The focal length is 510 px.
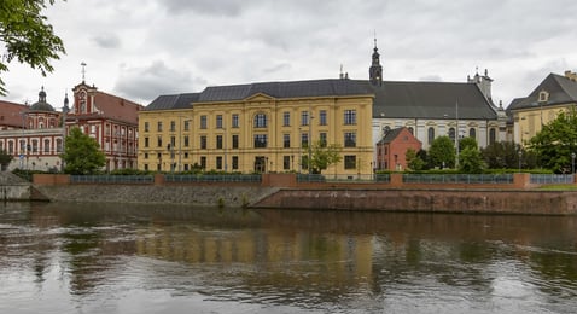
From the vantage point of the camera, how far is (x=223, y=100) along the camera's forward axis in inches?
2677

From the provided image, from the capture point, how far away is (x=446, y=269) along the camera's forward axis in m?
19.6

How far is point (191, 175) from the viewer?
52.3m

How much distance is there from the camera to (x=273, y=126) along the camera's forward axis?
66.4 m

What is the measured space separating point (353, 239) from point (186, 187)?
27192 mm

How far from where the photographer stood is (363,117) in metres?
63.3

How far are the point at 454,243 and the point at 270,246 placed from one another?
9.34 metres

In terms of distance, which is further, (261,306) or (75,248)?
(75,248)

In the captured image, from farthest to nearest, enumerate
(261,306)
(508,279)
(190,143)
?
(190,143) > (508,279) > (261,306)

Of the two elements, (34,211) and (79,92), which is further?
(79,92)

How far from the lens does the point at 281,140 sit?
66.2 meters

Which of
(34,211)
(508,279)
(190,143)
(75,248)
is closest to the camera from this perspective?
(508,279)

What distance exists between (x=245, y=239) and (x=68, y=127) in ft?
185

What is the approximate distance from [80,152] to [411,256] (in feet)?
158

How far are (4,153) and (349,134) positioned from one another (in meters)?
50.0

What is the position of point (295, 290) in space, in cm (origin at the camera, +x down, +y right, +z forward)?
(411, 18, 1601)

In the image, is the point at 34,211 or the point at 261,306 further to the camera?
the point at 34,211

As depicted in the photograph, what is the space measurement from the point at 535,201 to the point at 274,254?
89.3ft

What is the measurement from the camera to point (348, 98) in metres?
63.3

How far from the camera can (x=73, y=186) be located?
185ft

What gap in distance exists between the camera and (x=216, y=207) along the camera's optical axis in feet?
158

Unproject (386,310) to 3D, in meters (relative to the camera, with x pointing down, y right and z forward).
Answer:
(4.05, 2.57, 13.86)

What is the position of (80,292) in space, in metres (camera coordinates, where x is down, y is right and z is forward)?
(4.10, -6.30, 15.25)
